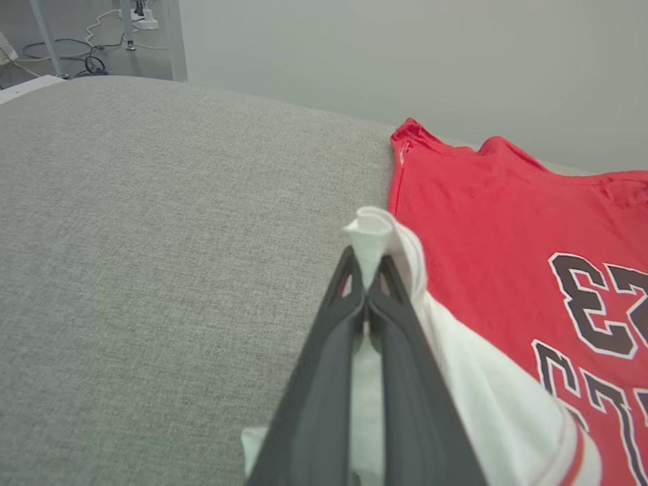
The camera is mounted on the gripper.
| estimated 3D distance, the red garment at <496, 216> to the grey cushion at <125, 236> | 10.3 in |
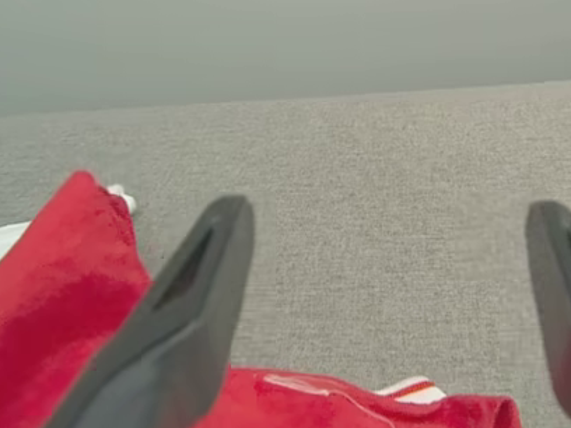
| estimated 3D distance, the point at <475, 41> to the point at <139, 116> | 13.0 in |
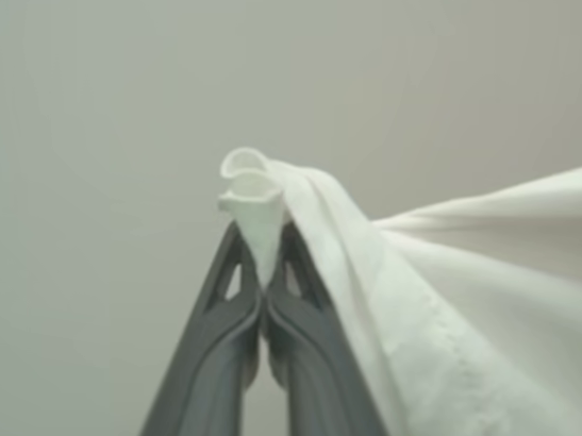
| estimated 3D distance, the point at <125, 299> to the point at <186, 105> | 7.5 in |
